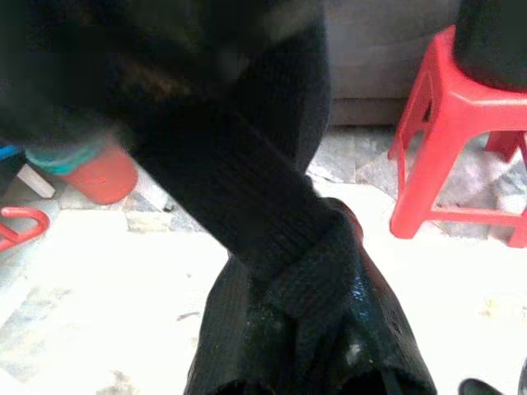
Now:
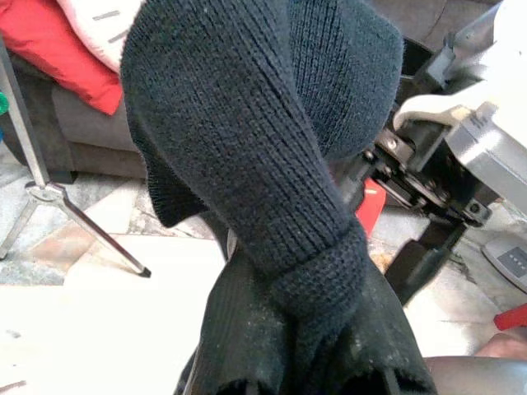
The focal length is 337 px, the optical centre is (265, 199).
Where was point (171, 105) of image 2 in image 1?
moved
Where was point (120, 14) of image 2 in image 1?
out of view
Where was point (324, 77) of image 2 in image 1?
moved
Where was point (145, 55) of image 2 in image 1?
moved
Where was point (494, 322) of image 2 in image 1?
out of view
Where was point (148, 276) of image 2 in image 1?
hidden
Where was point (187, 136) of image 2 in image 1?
moved
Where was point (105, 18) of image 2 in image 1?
out of view
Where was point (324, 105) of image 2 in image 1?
moved
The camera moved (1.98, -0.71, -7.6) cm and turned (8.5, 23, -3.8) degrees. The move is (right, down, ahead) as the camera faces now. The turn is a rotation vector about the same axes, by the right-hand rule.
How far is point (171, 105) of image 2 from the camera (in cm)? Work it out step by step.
Match in image 1: it moved, so can't triangulate
Depth by eye ≈ 6.5 cm
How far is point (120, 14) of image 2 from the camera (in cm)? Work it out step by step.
Match in image 1: out of view, so can't triangulate
Depth by eye ≈ 81.9 cm
